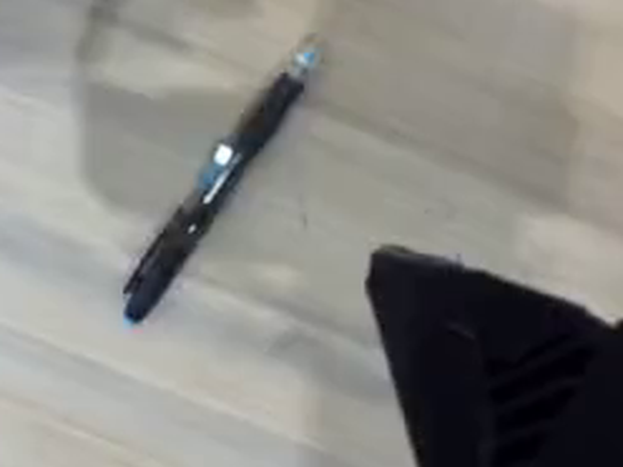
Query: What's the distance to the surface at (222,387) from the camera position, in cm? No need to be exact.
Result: about 42 centimetres
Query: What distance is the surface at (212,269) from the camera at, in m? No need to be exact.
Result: about 0.40 metres
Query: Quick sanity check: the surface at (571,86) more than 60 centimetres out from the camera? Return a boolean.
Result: false
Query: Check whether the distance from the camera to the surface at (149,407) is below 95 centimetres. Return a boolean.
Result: true
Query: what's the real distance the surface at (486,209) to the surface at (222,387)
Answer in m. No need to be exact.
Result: about 0.14 metres
